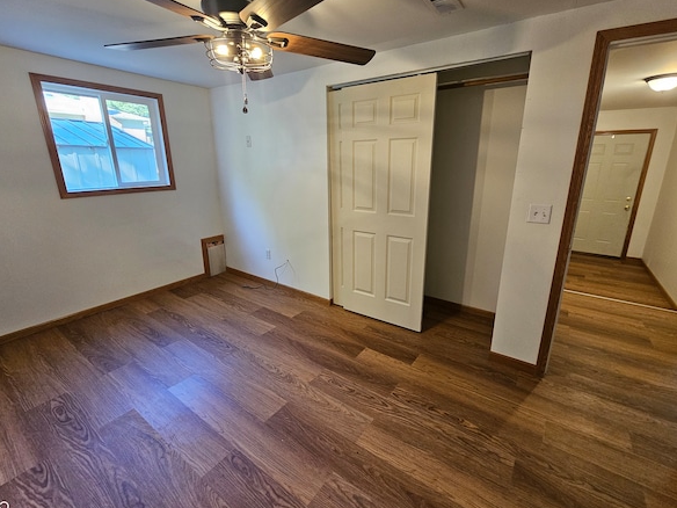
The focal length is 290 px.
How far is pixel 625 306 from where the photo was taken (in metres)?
2.92

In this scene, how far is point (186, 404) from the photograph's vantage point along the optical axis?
1.88 meters

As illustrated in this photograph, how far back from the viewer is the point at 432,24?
5.59 feet

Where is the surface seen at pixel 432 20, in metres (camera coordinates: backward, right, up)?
(-1.64, 0.55, 1.36)

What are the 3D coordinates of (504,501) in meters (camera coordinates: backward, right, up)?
(-1.30, 0.73, -1.08)

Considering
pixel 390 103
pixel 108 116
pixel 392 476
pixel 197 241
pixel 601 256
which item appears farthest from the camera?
pixel 601 256

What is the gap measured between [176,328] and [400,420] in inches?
81.1

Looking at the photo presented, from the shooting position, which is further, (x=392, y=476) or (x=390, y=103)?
(x=390, y=103)

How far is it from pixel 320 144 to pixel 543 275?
2.04 m

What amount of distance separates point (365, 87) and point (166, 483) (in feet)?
8.99

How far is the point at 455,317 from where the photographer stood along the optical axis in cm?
280

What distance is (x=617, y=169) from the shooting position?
160 inches

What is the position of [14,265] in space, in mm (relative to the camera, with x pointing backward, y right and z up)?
(-2466, -2606, -85)

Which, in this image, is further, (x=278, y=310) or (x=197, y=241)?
(x=197, y=241)

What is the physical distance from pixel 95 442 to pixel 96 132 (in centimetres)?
263

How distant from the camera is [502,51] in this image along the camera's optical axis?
5.65ft

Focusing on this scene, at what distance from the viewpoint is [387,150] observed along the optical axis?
2321 millimetres

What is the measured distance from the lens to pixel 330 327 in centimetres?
267

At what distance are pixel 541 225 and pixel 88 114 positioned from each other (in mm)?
3866

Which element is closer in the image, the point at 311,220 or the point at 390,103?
the point at 390,103

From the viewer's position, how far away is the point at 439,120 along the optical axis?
2609 mm

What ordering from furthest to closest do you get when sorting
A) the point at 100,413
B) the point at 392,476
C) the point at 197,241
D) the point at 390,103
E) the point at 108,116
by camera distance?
the point at 197,241
the point at 108,116
the point at 390,103
the point at 100,413
the point at 392,476

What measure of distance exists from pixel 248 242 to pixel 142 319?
52.4 inches
